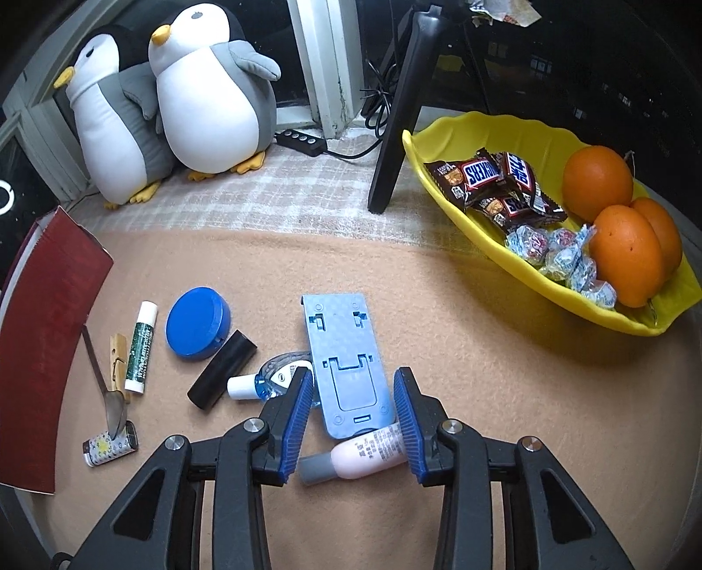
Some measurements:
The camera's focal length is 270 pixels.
distance camera to pixel (286,346): 155 millimeters
pixel (284,185) depth: 227 millimeters
pixel (190,440) compared to pixel (401,524), nearer: pixel (401,524)
closest to lens, pixel (146,229) or pixel (431,525): pixel (431,525)
distance between pixel (431,525) and pixel (146,229): 366 millimeters
line length pixel (284,185) to pixel (190,440): 221 millimeters
pixel (183,122) depth estimate: 178 millimeters
